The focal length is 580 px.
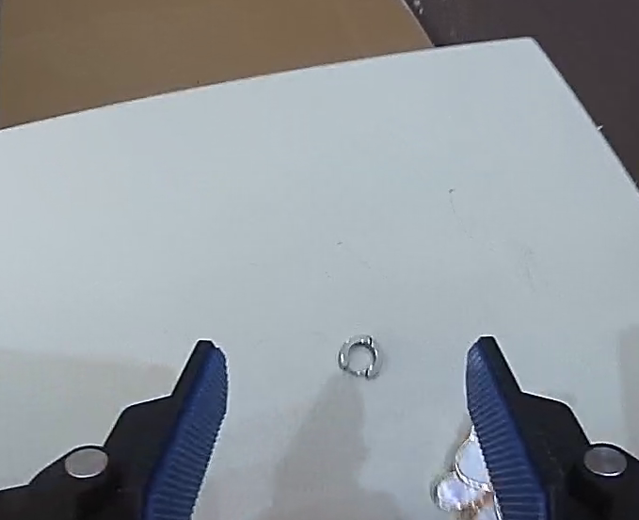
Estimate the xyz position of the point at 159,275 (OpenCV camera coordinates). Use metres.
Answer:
(-0.050, 0.005, 0.178)

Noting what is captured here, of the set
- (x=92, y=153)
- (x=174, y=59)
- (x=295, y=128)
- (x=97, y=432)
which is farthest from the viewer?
(x=174, y=59)

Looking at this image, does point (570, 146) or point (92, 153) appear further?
point (570, 146)

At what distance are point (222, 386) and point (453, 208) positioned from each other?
0.13 m

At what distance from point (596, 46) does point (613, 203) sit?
0.50 meters

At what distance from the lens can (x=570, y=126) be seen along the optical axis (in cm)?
24.2

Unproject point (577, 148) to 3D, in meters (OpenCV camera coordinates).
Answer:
(0.115, -0.048, 0.237)

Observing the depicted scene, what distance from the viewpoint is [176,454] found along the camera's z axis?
87mm

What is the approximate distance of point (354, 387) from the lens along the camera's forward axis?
17.5 centimetres

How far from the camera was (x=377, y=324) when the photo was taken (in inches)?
7.32

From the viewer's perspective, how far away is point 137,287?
0.17m

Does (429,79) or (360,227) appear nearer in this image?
(360,227)

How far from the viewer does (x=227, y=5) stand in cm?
86.1

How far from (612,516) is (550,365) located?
0.434ft

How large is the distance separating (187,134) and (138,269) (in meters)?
0.06

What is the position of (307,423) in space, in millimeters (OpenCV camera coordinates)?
(-4, 49, 168)

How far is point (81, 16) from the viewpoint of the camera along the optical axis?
79.2 centimetres

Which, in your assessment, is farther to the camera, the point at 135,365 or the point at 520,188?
the point at 520,188

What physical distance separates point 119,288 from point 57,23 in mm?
790

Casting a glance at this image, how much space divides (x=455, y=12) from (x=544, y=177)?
72.1 centimetres

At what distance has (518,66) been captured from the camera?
9.94 inches

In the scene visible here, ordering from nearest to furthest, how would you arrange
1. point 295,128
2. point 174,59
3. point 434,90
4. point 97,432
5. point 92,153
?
point 97,432, point 92,153, point 295,128, point 434,90, point 174,59

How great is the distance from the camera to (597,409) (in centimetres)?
18.6
